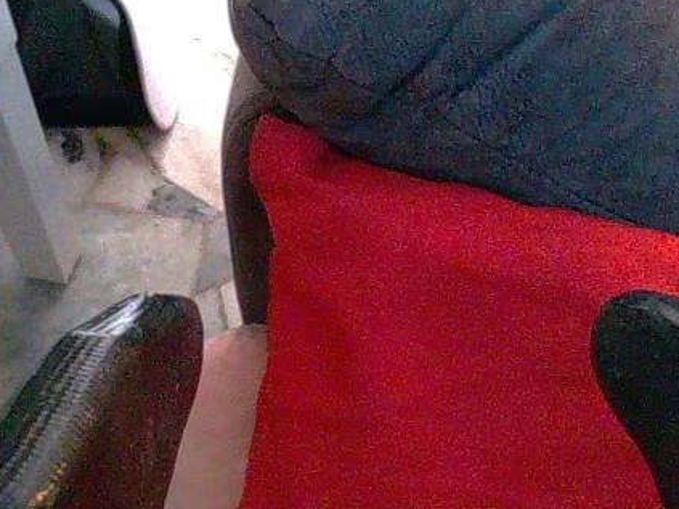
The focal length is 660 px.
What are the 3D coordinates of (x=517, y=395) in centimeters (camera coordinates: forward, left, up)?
(22.1, -6.2, -4.9)

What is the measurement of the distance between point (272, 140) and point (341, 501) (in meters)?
0.141

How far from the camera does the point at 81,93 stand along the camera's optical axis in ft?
2.738

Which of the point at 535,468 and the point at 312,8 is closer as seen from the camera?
the point at 312,8

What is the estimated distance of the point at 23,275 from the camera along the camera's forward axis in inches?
29.37

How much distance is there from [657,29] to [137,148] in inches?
29.80

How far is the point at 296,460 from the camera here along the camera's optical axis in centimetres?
26.0

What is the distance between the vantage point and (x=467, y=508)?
236 mm

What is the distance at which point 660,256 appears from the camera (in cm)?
21.0

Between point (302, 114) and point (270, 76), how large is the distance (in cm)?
1.7

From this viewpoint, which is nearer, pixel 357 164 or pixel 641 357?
pixel 641 357

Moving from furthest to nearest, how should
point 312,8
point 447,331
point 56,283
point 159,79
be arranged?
point 159,79
point 56,283
point 447,331
point 312,8

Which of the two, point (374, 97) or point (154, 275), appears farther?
point (154, 275)

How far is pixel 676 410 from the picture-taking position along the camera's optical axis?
7.9 cm

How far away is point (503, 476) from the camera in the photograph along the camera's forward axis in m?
0.230

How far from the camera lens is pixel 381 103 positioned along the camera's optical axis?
0.681 feet

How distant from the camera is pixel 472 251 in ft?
0.689

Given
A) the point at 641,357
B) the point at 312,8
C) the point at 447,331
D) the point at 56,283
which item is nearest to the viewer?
the point at 641,357

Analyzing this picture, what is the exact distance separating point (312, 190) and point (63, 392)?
0.540 feet

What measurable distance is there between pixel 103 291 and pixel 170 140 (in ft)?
0.775

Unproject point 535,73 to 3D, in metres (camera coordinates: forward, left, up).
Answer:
(0.196, -0.060, 0.055)

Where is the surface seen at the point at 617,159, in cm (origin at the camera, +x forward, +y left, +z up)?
(21.0, -9.1, 3.1)

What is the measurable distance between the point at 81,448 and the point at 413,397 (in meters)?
0.174
